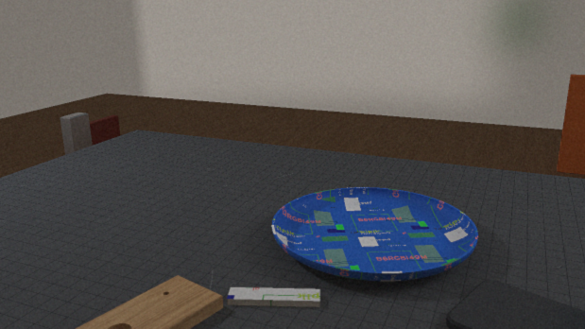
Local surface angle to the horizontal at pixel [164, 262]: 0 degrees
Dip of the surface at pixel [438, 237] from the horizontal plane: 0 degrees
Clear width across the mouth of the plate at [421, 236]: 7.4 inches
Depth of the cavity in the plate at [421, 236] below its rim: 0.7 inches
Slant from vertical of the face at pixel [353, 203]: 67 degrees
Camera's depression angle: 18 degrees
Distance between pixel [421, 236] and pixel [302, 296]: 6.3 inches
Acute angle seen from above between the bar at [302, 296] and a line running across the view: 4 degrees
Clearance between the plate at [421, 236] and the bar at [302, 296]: 0.7 inches
